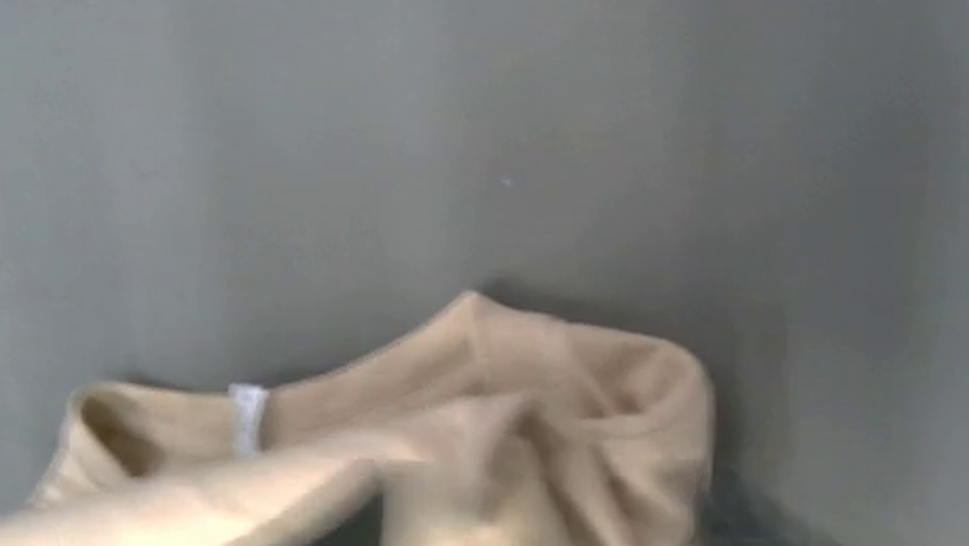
Which thirds line would the white label at pixel (x=248, y=398) have to cross the centre of the frame to reach: right or left?
right
If arms enter from the left and right edges of the photo and the nearer arm always does the grasp, should the right arm take the white label at pixel (x=248, y=398)?
no
